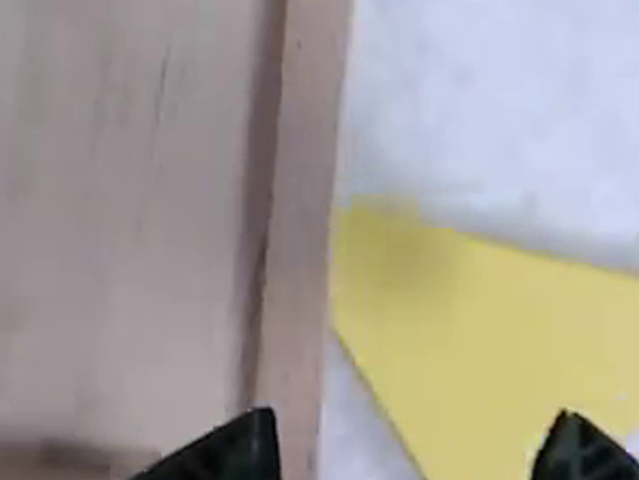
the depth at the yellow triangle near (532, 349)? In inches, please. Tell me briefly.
The estimated depth of the yellow triangle near (532, 349) from the camera is 6.6 inches.
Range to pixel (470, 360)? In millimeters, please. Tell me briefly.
Pixel (470, 360) appears at a camera distance of 168 millimeters.
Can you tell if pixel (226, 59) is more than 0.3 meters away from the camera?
Nope.
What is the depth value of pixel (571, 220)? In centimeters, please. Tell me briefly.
In this image, the depth of pixel (571, 220) is roughly 17.0 centimeters.
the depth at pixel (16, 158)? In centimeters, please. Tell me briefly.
Relative to the camera, pixel (16, 158) sits at a depth of 17.2 centimeters.
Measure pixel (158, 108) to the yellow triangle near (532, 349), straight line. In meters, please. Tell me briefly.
Between pixel (158, 108) and the yellow triangle near (532, 349), the distance is 0.077 meters.
